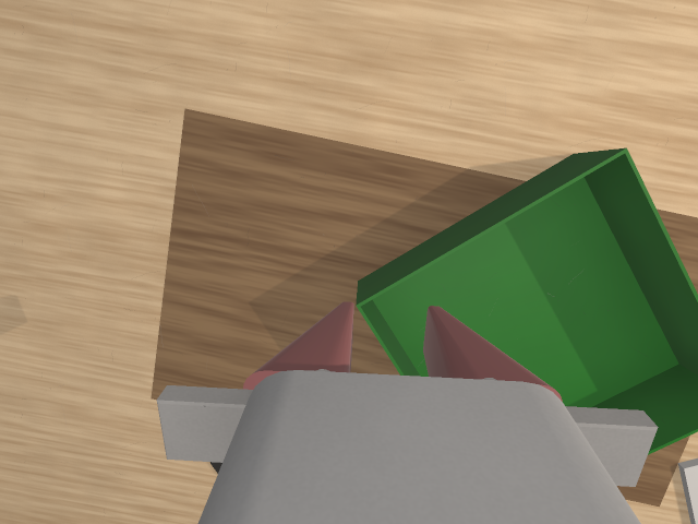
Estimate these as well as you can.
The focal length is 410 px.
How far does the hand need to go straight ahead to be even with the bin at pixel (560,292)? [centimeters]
16.9cm.

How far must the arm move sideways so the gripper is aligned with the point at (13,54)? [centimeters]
Left 26.3cm.

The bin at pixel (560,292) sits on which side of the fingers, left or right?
Right.

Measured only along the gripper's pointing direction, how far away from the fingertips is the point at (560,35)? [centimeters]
20.1cm.

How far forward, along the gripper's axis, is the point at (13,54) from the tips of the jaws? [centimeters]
19.9cm.

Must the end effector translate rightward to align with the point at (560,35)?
Yes.

